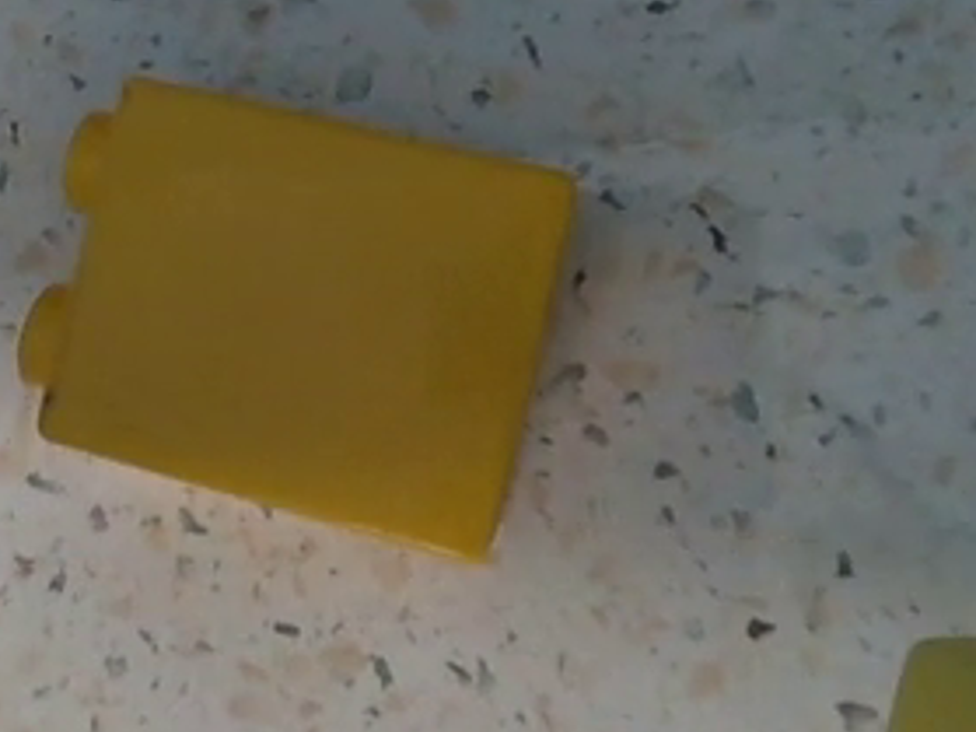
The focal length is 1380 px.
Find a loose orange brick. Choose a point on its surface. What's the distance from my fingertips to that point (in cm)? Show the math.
Where the fingertips would meet: at (316, 709), depth ≈ 9.3 cm
Loose orange brick: at (299, 309), depth ≈ 11.2 cm
Ahead = object depth − fingertip depth = 11.2 − 9.3 = 1.9 cm
Right of the fingertips ≈ -0.1 cm
Down from the fingertips ≈ -2.6 cm
Distance = √(ahead² + right² + down²) = √(1.9² + (-0.1)² + (-2.6)²) = 3.2 cm
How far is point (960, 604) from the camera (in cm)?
11.3
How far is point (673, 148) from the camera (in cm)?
12.1
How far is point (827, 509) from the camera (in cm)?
11.6
